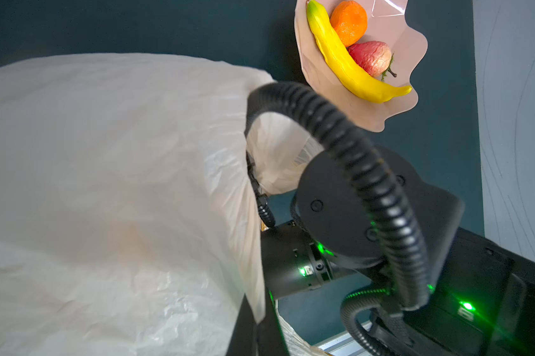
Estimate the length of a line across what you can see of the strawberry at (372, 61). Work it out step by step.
True size: about 5.3 cm
Edge pixels: (358, 64), (392, 57)
Size in the image = sqrt((392 - 358)^2 + (64 - 57)^2) = 35 px
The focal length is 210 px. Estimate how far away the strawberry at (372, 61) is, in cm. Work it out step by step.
Depth = focal length * true size / size in the image = 210 * 5.3 / 35 = 31.8 cm
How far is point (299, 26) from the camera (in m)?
0.28
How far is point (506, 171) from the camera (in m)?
0.49
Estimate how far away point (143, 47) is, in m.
0.26
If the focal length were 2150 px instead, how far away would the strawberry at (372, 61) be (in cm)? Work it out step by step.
Depth = focal length * true size / size in the image = 2150 * 5.3 / 35 = 325.6 cm
